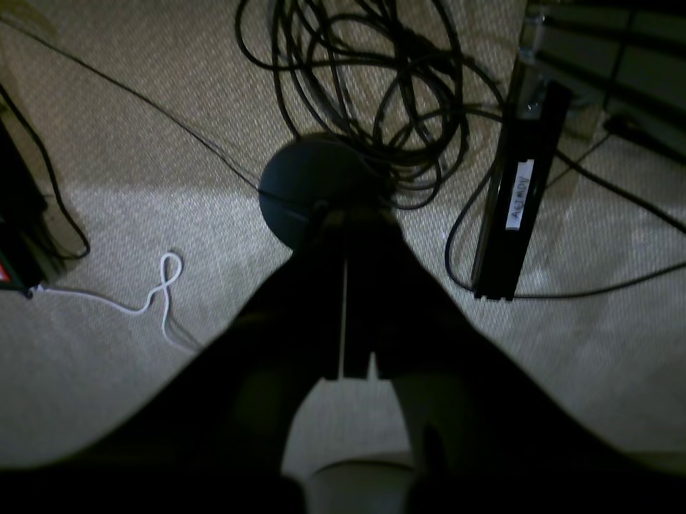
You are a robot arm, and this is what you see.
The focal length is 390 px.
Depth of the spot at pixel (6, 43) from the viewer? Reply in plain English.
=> The distance between the lens and the spot at pixel (6, 43) is 27.7 centimeters.
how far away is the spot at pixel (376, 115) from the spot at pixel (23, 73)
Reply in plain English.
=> The spot at pixel (23, 73) and the spot at pixel (376, 115) are 25.5 centimeters apart.
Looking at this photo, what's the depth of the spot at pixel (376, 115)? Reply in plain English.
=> The camera is separated from the spot at pixel (376, 115) by 26.7 centimeters.
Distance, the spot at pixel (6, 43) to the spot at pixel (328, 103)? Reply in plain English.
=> The spot at pixel (328, 103) lies at a distance from the spot at pixel (6, 43) of about 22.7 centimeters.
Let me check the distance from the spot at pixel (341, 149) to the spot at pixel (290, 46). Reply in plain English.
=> The Euclidean distance from the spot at pixel (341, 149) to the spot at pixel (290, 46) measures 7.1 centimeters.
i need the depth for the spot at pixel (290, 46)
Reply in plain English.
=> The spot at pixel (290, 46) sits 25.3 centimeters from the camera.
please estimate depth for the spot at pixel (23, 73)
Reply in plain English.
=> From the lens, the spot at pixel (23, 73) is about 28.6 centimeters away.
